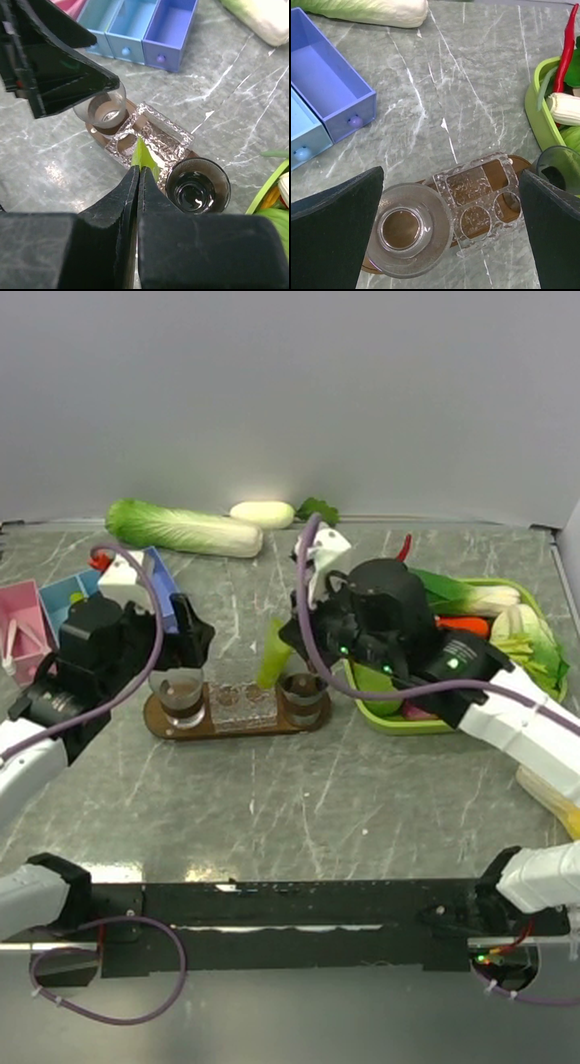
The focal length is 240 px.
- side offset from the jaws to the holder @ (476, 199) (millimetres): right by 24
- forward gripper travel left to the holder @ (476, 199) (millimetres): 45
